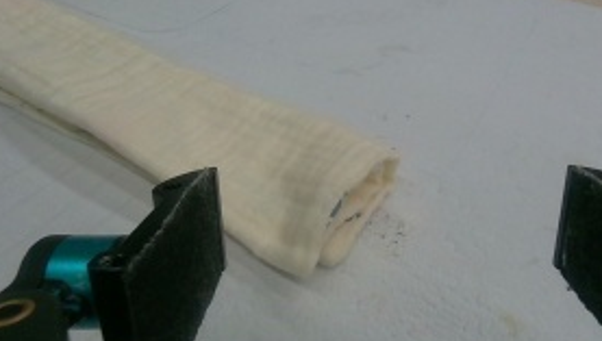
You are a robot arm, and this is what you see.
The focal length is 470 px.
### Give me the range from the camera to the spot at pixel <329, 339>. (in mm) Leave out the unit.
167

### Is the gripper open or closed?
The gripper is open, with a wide gap between its two black fingers.

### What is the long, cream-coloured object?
A folded cloth

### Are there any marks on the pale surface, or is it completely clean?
It has some small dark specks and faint smudges on it.

### Need depth of the cloth at <207, 146> from the camera. (in mm) Leave out the unit.
216

